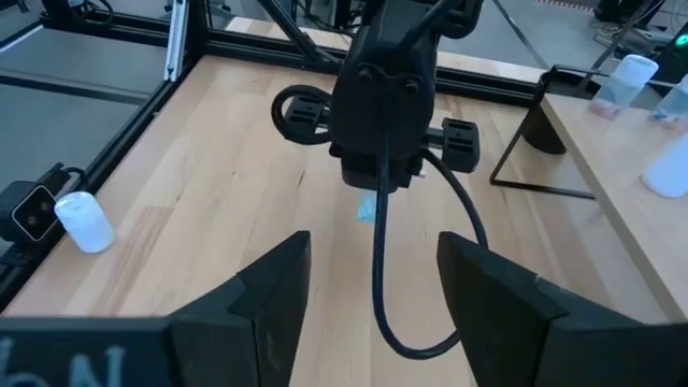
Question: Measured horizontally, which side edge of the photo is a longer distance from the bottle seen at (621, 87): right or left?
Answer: left

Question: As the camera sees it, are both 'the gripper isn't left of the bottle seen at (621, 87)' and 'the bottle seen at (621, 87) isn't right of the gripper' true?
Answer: no

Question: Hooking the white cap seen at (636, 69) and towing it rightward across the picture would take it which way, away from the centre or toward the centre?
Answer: away from the centre

